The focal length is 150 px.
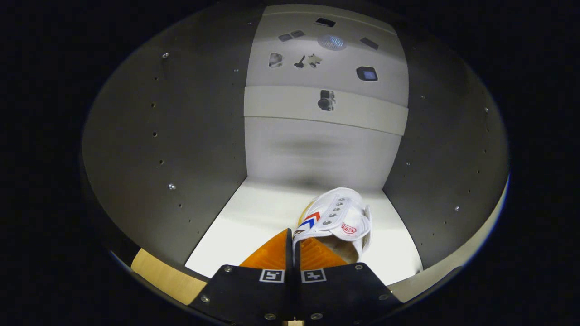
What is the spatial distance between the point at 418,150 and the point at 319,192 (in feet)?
0.759

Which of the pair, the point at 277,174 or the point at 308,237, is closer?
the point at 308,237

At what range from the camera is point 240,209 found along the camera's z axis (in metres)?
0.253

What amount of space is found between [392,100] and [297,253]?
1.095 feet

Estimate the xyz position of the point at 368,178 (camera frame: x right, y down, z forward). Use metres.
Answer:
(0.173, 0.026, 0.315)

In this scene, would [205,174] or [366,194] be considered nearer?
[205,174]

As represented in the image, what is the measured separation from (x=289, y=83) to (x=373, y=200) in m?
0.324

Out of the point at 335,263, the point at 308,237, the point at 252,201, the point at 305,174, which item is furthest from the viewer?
the point at 305,174

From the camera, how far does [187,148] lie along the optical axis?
0.144 meters

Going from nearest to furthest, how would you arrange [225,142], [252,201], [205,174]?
[205,174], [225,142], [252,201]

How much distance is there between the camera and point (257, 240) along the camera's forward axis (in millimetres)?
193

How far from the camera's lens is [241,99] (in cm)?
24.9

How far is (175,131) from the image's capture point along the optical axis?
11.7cm

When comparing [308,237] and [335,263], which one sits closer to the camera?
[335,263]

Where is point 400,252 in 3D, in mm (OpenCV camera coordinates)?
(167, 151, 149)

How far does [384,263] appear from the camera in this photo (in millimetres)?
139

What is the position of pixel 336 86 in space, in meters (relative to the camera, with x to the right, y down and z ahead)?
(0.080, -0.181, 0.233)

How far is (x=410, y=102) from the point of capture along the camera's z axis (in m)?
0.207

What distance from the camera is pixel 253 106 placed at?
0.868ft

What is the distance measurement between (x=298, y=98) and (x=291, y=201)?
229mm

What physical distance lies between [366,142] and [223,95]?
28.2 centimetres

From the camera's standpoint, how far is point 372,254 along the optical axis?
160mm
